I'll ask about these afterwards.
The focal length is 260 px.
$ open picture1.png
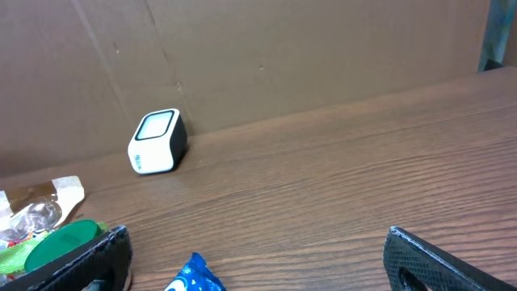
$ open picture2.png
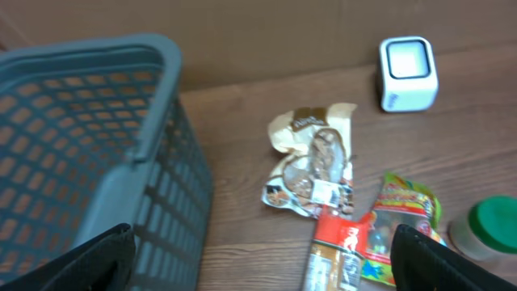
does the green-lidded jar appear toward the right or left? right
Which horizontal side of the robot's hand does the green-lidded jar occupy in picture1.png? left
